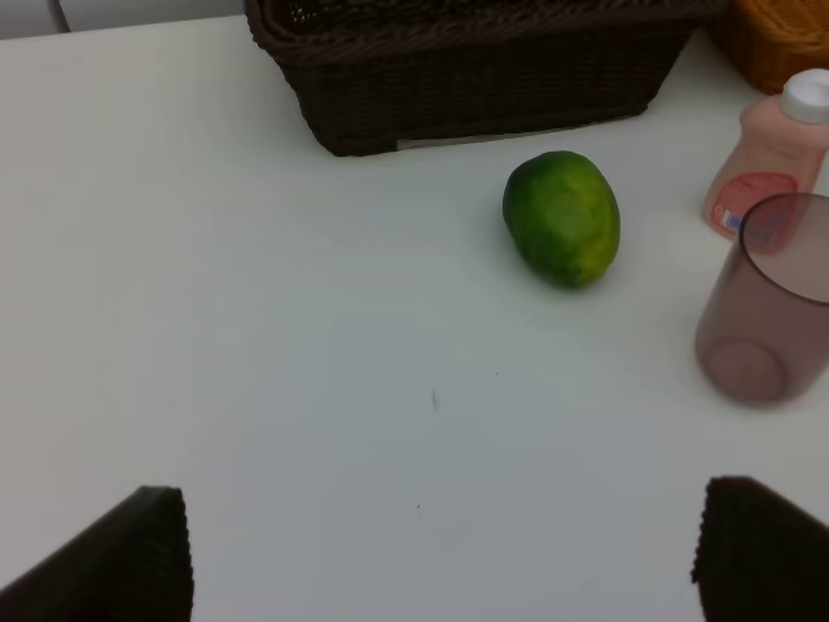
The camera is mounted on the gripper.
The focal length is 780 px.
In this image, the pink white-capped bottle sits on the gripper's right.
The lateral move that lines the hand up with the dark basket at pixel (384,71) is 2 centimeters to the left.
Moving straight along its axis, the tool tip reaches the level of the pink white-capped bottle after 33 centimeters.
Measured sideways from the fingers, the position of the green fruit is 8 centimeters to the right.
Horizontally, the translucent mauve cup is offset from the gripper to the right.
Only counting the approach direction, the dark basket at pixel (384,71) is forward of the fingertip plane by 39 centimeters.
